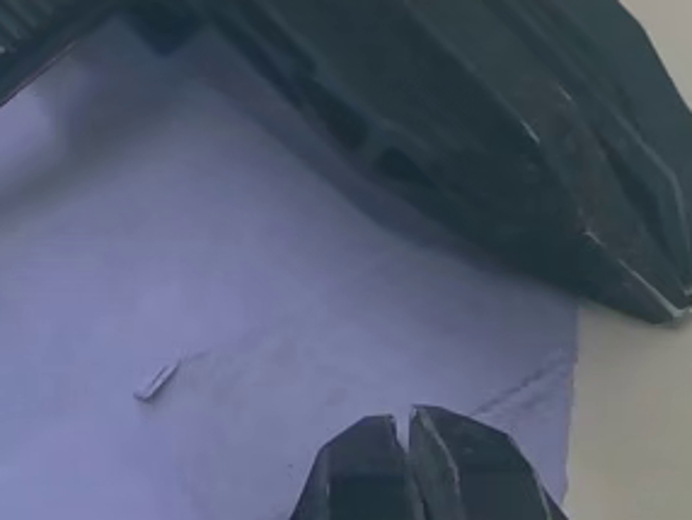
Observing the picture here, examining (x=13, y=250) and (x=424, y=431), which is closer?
(x=424, y=431)

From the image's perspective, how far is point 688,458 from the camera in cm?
9.9

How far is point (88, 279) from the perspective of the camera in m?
0.12

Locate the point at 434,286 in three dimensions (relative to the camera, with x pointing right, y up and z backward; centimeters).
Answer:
(1.1, -0.3, -11.4)

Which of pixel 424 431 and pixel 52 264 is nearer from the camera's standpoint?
pixel 424 431

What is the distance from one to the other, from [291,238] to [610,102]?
4.1cm

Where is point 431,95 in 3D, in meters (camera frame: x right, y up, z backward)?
(0.009, 0.017, -0.101)

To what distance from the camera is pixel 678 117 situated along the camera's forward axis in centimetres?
10.7

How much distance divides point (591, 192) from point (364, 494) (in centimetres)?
4.5

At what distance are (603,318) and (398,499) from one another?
1.86 inches

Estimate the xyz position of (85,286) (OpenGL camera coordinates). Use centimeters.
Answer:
(-3.2, -0.3, -11.6)

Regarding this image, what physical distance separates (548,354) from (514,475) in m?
0.03

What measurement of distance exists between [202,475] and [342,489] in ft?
0.10

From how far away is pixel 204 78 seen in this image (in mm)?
137

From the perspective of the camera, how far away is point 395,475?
0.251 ft

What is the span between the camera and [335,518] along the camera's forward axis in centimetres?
7.1

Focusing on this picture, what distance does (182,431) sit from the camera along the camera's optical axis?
104 mm

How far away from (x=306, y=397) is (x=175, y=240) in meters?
0.03

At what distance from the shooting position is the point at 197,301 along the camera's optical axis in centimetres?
11.4

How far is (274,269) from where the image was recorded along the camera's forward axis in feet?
0.38
